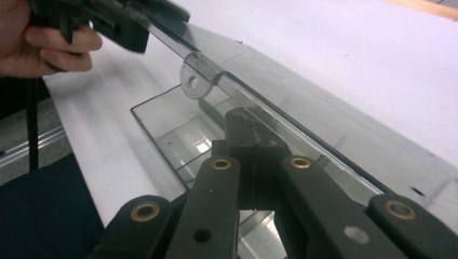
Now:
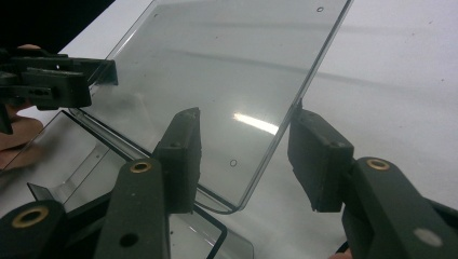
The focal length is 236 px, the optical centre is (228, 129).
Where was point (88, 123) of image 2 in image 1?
moved
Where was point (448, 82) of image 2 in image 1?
out of view
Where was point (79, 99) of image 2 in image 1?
moved
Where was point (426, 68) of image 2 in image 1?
out of view
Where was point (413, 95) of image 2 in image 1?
out of view
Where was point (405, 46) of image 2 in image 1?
out of view
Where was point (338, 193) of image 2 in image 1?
on the gripper
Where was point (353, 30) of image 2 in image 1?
out of view
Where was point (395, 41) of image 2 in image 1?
out of view
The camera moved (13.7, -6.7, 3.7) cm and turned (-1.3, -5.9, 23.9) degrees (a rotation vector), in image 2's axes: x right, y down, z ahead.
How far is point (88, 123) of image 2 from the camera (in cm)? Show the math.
In image 1: it moved, so can't triangulate
Depth by eye ≈ 16.1 cm
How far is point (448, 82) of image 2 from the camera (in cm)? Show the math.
In image 1: out of view, so can't triangulate
Depth by eye ≈ 12.5 cm
